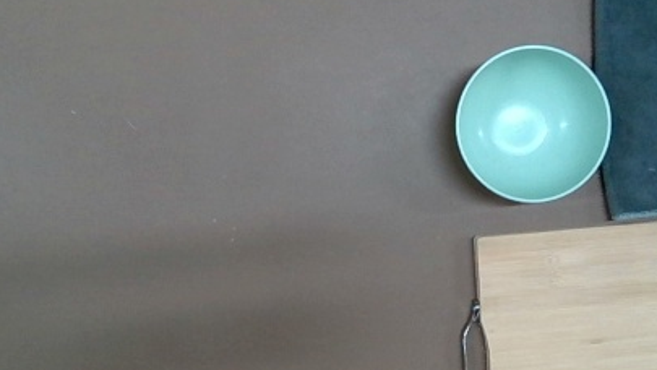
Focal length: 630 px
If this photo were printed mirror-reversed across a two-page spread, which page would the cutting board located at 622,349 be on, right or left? Left.
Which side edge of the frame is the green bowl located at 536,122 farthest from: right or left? Left.
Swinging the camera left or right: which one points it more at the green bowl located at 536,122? Right.
